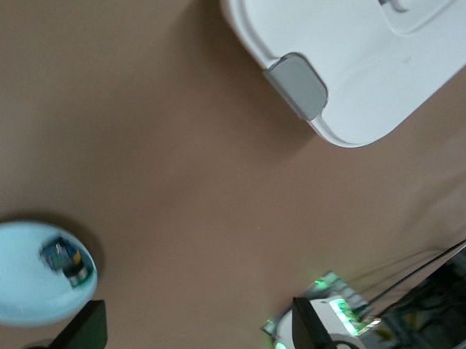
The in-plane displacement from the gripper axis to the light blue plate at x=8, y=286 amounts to 12.2 inches to the left and 4.6 inches down.
